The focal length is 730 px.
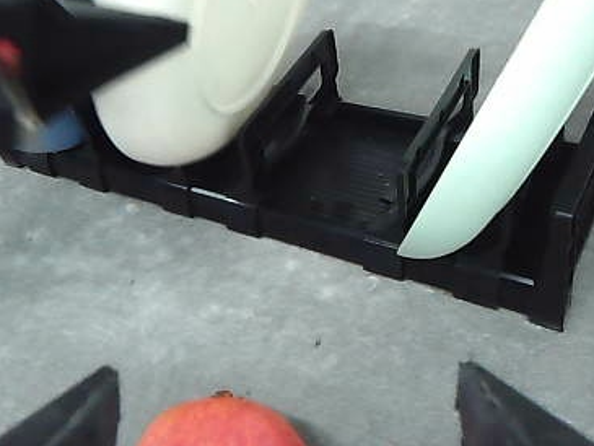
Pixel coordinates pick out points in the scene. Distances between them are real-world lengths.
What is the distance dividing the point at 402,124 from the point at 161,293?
7.19 inches

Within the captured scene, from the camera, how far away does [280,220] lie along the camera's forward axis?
420 millimetres

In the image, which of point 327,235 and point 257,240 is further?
point 257,240

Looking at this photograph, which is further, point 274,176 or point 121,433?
point 274,176

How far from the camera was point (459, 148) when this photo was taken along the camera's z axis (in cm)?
26.4

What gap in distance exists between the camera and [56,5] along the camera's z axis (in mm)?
293

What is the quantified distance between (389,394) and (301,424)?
0.044m

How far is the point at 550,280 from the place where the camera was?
338 millimetres

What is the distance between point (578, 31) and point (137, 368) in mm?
267

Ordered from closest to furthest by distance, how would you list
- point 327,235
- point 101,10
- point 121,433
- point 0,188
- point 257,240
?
point 101,10 → point 121,433 → point 327,235 → point 257,240 → point 0,188

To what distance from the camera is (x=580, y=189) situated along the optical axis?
0.312 meters

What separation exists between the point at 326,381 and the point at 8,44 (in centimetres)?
21.0

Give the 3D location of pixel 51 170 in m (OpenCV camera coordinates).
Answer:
(-0.172, -0.037, 0.513)

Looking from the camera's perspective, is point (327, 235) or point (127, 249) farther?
point (127, 249)

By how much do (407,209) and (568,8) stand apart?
5.79 inches

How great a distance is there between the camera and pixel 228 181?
0.449 meters

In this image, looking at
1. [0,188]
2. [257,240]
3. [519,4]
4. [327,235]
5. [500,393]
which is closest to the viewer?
[500,393]

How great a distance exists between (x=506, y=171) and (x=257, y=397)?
0.552ft

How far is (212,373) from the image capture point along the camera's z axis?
14.85 inches

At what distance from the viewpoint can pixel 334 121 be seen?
484 millimetres

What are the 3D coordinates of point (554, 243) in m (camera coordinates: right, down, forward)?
(0.110, 0.009, 0.318)

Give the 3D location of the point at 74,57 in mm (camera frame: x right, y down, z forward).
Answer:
(-94, -70, 308)

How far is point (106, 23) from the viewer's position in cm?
30.2
